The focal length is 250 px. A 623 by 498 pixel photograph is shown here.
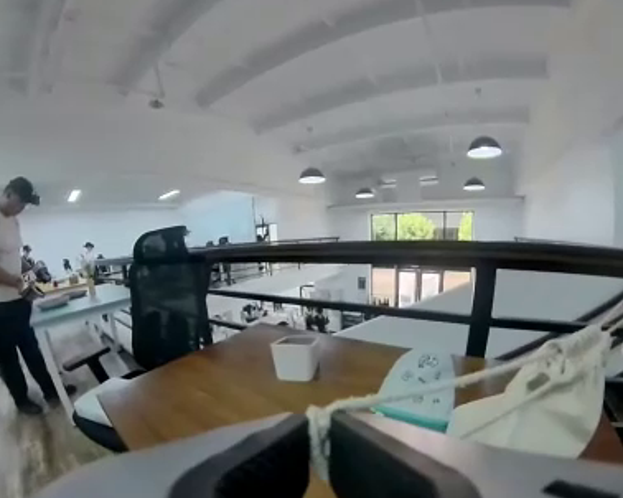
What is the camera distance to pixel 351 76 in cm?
381.0

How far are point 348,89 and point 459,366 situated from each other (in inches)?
191.01

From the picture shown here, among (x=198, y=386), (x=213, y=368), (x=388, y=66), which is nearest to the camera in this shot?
(x=198, y=386)

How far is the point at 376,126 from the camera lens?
5.103 meters

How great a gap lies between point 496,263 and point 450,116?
522.2 cm

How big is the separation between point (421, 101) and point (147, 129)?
15.273ft

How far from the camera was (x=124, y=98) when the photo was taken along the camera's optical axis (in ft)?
10.100

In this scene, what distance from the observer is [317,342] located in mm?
528

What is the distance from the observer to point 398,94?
13.183 feet

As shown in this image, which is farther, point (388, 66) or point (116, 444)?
point (388, 66)

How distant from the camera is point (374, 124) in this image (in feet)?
16.811

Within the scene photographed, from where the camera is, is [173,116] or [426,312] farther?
[173,116]

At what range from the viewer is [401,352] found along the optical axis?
1.956 feet

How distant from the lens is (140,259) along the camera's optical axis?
1.094 m

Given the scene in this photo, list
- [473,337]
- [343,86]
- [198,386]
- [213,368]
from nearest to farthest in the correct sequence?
[198,386] < [213,368] < [473,337] < [343,86]

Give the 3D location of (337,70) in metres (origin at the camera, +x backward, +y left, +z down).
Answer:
(-3.620, -0.388, -2.848)

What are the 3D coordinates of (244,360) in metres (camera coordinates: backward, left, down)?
(-0.598, 0.179, 0.289)

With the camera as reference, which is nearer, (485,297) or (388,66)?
(485,297)

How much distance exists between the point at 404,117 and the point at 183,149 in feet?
13.944

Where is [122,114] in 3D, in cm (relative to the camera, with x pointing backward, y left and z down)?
(-312.9, 281.2, -214.7)

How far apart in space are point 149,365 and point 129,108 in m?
4.051

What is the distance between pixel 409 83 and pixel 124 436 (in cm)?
502.1

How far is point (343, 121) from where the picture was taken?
198.04 inches
